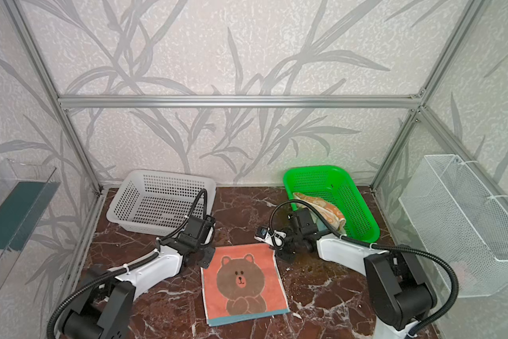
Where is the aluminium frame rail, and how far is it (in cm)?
(64, 101), 95.9 cm
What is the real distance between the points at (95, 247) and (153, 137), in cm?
45.5
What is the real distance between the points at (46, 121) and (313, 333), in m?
1.064
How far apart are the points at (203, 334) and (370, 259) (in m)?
0.535
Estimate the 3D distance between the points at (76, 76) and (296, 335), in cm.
104.4
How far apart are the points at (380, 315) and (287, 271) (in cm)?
45.5
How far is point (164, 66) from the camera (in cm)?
89.9
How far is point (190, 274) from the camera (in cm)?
98.3
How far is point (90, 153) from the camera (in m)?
1.140
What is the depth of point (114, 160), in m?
1.175
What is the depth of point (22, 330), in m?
0.831
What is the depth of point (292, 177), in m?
1.192
